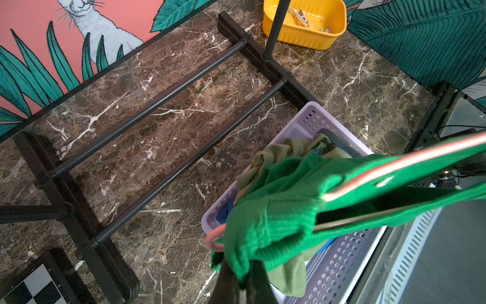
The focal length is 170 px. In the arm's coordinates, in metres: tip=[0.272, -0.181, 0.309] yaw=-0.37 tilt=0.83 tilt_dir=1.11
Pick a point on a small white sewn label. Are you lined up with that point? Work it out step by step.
Small white sewn label: at (388, 178)
Going straight down, the gripper lands at: (227, 222)
Offset right in the image ≈ 0.090 m
Offset up in the image ≈ 0.033 m
Image right, in the arm's axes = (cos(yaw), sin(yaw)) = (cos(-0.37), sin(-0.37)) = (0.932, -0.362)
Image up, in the arm's axes = (-sin(yaw), cos(yaw)) = (0.362, 0.932)
Move = offset right * image right + offset up * image up = 0.090 * (0.932, -0.362) + 0.033 * (0.362, 0.932) = (0.096, -0.002) m
Goal = tip + move = (0.272, -0.181) + (0.096, -0.002) = (0.368, -0.183) m
Length of the move = sqrt(0.096^2 + (-0.002)^2) = 0.096 m
Lined up (within 0.02 m)? 0.096 >= 0.02, so no
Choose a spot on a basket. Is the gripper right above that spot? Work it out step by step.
Basket: at (312, 118)
Going straight down, the gripper lands at: (227, 222)
Offset right in the image ≈ 0.198 m
Offset up in the image ≈ 0.213 m
Image right, in the arm's axes = (cos(yaw), sin(yaw)) = (cos(-0.37), sin(-0.37)) = (0.932, -0.362)
Image up, in the arm's axes = (-sin(yaw), cos(yaw)) = (0.362, 0.932)
Move = offset right * image right + offset up * image up = 0.198 * (0.932, -0.362) + 0.213 * (0.362, 0.932) = (0.262, 0.127) m
Goal = tip + move = (0.272, -0.181) + (0.262, 0.127) = (0.534, -0.054) m
Length of the move = sqrt(0.262^2 + 0.127^2) = 0.291 m
Lined up (within 0.02 m)? 0.291 >= 0.02, so no
